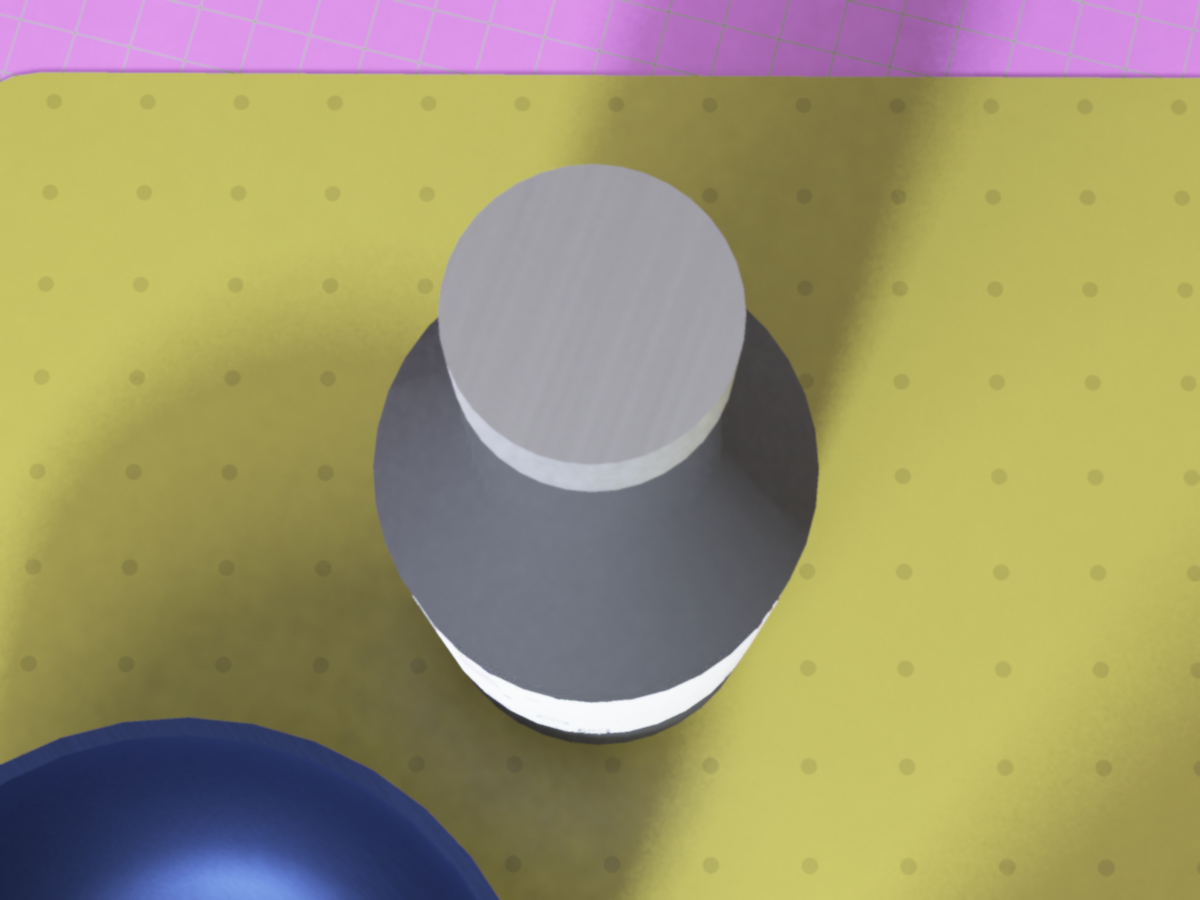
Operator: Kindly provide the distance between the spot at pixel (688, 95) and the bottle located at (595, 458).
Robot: 0.257 m
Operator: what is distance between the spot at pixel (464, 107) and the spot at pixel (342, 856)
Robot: 0.147 m
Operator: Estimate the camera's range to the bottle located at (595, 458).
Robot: 0.239 m
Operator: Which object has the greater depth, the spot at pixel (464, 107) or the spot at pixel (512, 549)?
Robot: the spot at pixel (464, 107)
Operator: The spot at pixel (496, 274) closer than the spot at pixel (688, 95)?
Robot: yes
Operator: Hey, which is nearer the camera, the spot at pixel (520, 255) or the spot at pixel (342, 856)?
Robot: the spot at pixel (520, 255)
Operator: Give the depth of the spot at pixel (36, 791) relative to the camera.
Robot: 0.423 m
